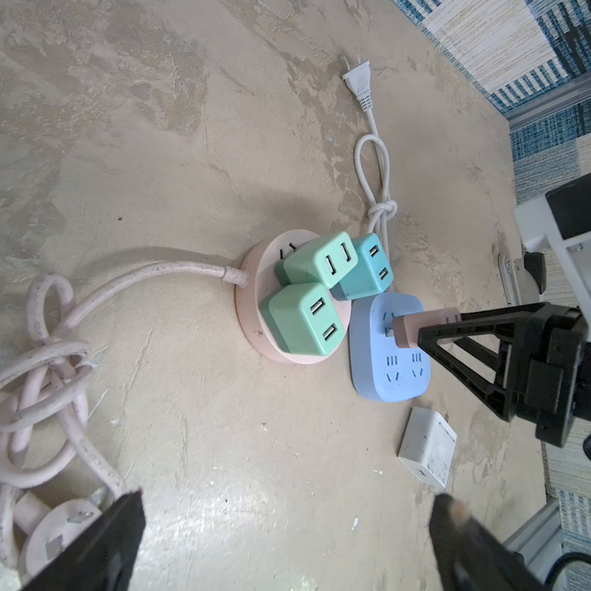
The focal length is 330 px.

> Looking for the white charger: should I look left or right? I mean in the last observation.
right
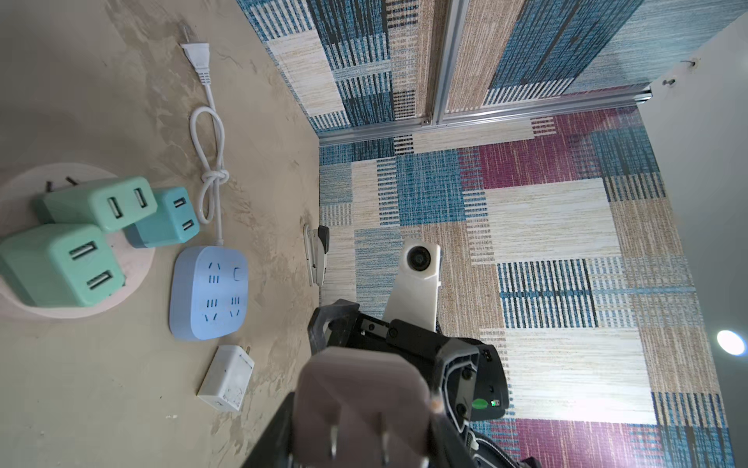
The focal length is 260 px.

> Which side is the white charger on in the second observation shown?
left
